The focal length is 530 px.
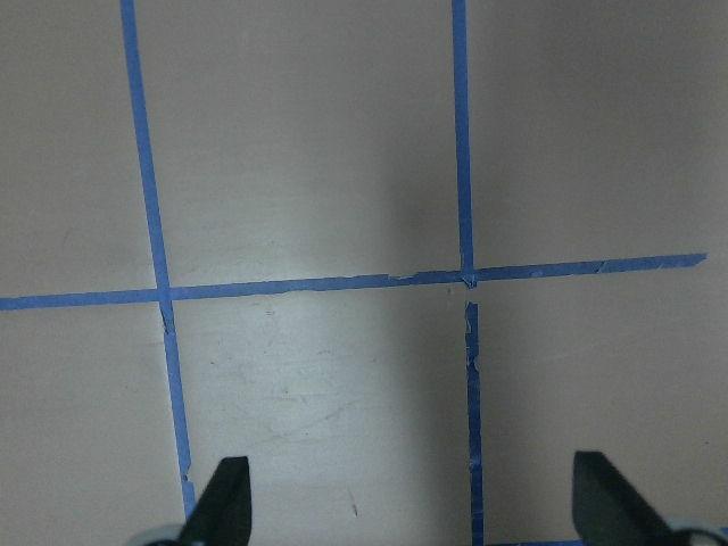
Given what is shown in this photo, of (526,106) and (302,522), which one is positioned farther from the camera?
(302,522)

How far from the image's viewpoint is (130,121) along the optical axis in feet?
1.31

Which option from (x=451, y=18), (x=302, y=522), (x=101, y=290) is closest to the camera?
(x=451, y=18)

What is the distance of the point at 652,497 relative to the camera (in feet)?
1.47

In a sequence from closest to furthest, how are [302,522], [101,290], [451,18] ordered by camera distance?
[451,18] < [101,290] < [302,522]

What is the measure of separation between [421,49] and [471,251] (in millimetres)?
157

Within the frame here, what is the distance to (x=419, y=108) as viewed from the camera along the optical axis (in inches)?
15.67

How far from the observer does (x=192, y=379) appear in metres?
0.43

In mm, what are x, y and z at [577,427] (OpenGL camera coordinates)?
(175, -126, -438)

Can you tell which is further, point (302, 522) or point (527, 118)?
point (302, 522)

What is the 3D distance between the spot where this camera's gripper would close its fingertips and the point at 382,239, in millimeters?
268

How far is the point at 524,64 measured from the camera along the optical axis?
1.290ft

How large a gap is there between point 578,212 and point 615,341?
0.363 ft

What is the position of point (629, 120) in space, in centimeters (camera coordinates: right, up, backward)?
(19.9, 11.8, -39.9)

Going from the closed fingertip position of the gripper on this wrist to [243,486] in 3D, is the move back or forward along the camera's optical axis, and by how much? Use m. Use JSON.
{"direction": "back", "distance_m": 0.022}

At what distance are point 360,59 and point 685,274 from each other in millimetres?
304

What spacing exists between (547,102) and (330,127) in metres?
0.17

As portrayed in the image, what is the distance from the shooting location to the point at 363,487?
1.466 feet

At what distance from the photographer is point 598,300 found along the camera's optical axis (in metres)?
0.42

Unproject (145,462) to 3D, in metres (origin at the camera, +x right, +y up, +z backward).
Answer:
(-0.187, -0.157, -0.443)

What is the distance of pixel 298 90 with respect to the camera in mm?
396

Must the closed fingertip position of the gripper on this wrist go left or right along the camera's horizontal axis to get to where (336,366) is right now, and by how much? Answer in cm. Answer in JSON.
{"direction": "left", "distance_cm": 3.8}

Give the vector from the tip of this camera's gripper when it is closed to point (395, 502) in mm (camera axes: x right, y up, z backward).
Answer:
(11, -136, -289)

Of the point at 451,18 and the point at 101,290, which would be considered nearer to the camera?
the point at 451,18

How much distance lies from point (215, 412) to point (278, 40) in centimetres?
29.7

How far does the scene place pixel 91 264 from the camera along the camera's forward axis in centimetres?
41.7

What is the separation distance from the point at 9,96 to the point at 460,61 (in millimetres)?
340
